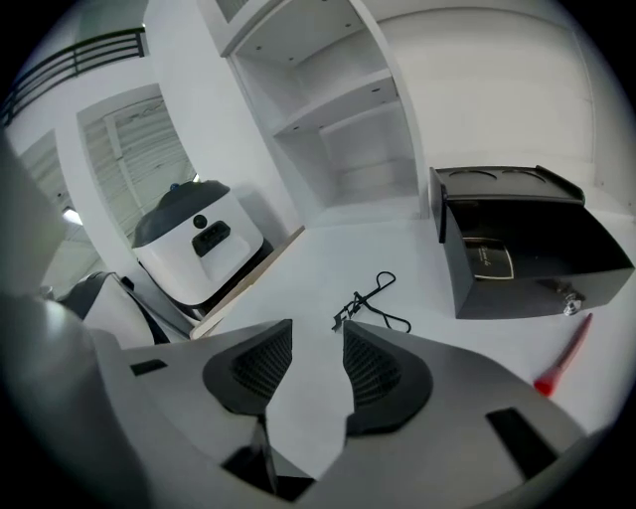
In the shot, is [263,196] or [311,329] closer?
[311,329]

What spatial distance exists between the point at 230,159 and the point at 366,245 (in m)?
0.92

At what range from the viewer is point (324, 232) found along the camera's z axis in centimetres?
35.4

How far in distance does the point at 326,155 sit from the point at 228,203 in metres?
0.46

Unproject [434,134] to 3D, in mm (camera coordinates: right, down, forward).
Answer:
(316, -313, 284)

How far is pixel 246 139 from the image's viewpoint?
0.59 meters

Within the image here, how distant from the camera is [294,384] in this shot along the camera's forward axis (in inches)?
4.61

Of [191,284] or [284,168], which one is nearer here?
[284,168]

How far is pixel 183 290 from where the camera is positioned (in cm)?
44.7

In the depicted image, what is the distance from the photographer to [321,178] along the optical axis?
0.43 meters

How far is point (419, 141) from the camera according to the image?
0.560 ft

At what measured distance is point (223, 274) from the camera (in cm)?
54.3

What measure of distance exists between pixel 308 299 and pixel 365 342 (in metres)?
0.14

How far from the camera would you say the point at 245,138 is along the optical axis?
58.9cm

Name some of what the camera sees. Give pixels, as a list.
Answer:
- box [527, 259]
- red makeup pencil [564, 357]

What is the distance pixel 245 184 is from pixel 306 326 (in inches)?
35.27

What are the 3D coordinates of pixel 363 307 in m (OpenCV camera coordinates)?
(0.052, 0.065, 0.162)

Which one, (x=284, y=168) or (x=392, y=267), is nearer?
(x=392, y=267)
